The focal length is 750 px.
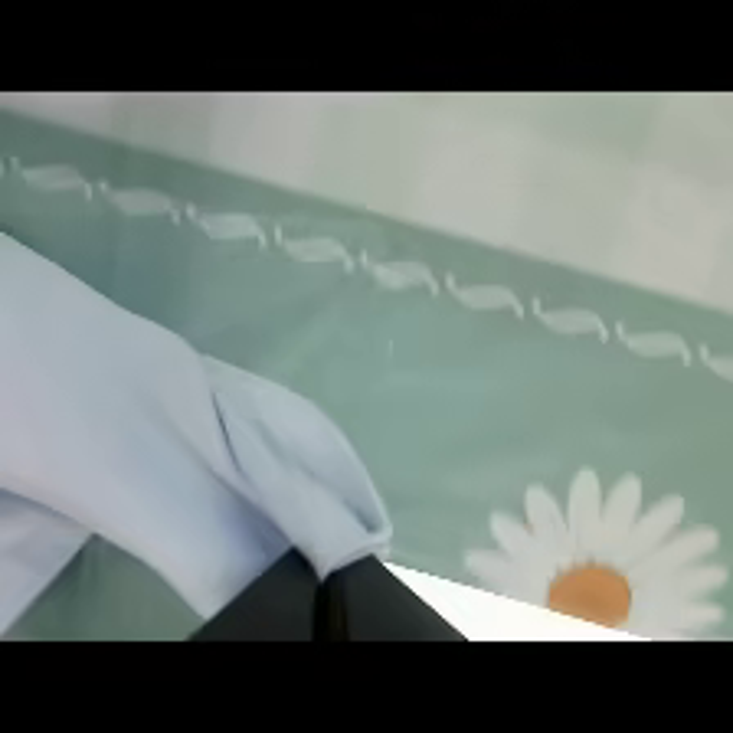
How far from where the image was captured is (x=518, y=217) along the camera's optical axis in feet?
0.952

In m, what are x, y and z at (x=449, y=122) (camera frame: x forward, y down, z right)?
(0.279, -0.106, 0.049)

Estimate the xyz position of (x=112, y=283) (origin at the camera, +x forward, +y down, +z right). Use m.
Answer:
(0.308, -0.052, -0.084)

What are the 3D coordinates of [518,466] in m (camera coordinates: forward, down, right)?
(0.326, 0.025, 0.087)

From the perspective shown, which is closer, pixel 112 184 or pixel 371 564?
pixel 371 564

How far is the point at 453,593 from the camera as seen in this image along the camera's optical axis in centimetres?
35.0

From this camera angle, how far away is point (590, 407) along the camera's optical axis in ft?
1.032

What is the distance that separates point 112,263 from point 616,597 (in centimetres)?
26.7

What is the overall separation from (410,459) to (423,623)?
0.192 meters

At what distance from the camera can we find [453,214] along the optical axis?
29.1cm

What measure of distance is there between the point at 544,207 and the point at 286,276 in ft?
0.340

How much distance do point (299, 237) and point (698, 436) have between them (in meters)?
0.186

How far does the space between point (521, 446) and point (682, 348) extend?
0.074m

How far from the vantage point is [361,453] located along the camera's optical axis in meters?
0.329

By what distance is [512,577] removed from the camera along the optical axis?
1.131 ft

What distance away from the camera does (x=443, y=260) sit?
0.297m

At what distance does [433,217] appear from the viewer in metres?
0.292

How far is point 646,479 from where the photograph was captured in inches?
12.74

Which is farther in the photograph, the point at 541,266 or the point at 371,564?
the point at 541,266

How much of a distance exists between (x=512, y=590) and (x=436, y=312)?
0.137m
